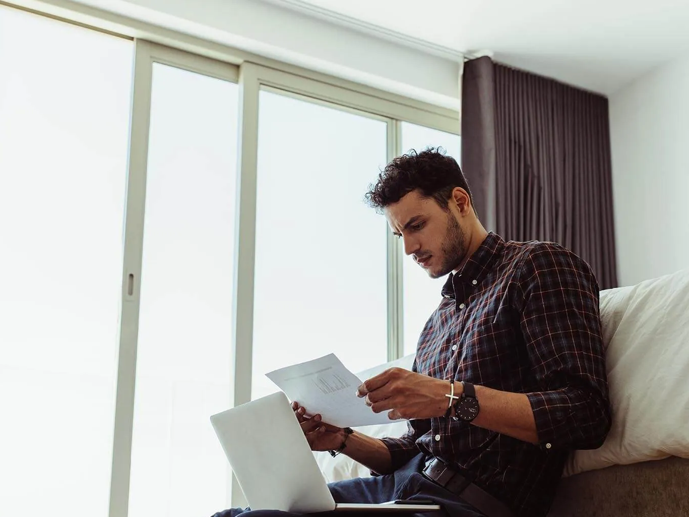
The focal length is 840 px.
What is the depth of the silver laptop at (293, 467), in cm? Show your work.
Endpoints: (211, 417), (421, 502)
Physical size ≈ 39.2 cm
Size in pixels = √((421 − 211)² + (502 − 417)²) = 227 px
Depth = focal length × physical size ÷ size in pixels = 840 × 39.2 ÷ 227 = 145.1 cm
